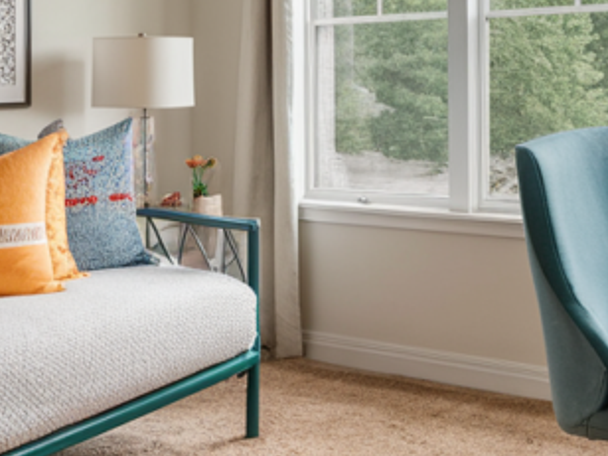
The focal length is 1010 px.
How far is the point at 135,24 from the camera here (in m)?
4.32

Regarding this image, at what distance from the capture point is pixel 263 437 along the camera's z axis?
3.48 metres

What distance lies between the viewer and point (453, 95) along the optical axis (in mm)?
4120

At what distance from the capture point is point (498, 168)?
4.14 meters

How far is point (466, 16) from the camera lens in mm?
4047

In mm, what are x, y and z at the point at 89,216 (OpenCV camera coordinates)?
(-714, -43, 3321)

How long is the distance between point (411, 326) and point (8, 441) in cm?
216

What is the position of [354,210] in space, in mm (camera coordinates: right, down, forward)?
(207, -84, 4311)

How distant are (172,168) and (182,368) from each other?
173cm

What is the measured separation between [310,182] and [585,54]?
132 cm

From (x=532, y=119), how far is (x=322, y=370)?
53.0 inches

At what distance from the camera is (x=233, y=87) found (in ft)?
14.9

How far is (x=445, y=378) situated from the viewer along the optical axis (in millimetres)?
4169

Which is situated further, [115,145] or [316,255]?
[316,255]

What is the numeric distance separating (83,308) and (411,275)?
1767 millimetres

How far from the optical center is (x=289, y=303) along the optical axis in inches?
173

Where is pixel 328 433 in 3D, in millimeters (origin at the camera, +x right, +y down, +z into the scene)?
(76, 684, 3535)

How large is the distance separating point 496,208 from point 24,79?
6.38 feet

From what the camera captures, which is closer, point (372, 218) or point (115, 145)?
point (115, 145)

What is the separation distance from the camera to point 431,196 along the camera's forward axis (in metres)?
4.29
